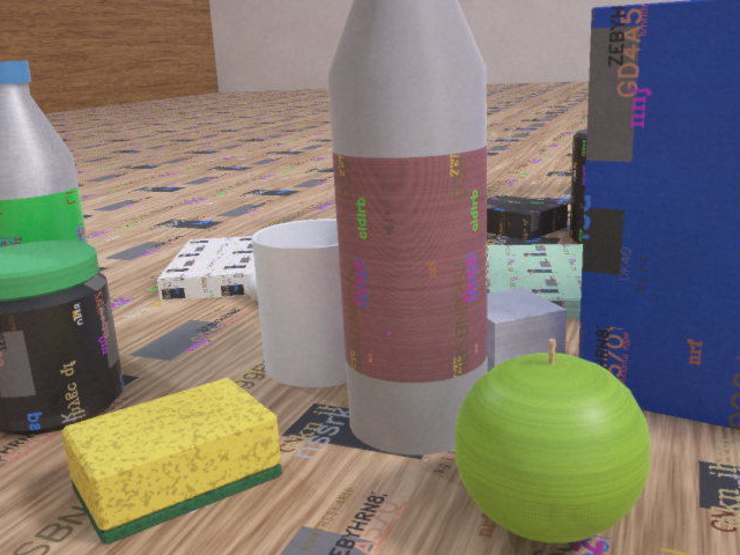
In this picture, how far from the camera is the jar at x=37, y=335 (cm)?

39.1

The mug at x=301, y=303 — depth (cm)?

43.6

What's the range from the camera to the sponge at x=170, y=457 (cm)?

32.1

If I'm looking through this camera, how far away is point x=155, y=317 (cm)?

59.0

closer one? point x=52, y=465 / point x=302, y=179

point x=52, y=465

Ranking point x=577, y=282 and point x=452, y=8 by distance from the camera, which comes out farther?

point x=577, y=282

